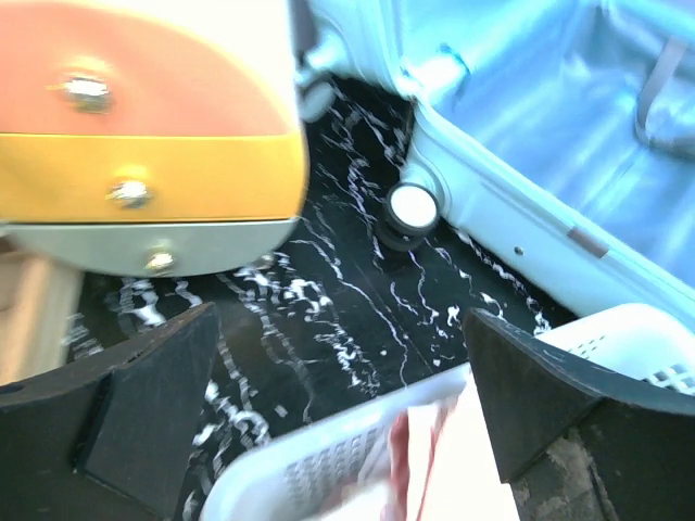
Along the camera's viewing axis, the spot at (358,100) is 57.2 centimetres out.
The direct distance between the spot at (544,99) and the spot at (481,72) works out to 19.6 centimetres.
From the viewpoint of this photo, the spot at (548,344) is 11.0 centimetres away.
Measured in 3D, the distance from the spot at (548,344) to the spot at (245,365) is 29.7 centimetres.
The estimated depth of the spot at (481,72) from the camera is 45.1 centimetres.
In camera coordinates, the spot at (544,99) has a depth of 59.2 centimetres.
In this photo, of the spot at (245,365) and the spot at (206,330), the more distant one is the spot at (245,365).
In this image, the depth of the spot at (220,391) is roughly 34.9 centimetres.
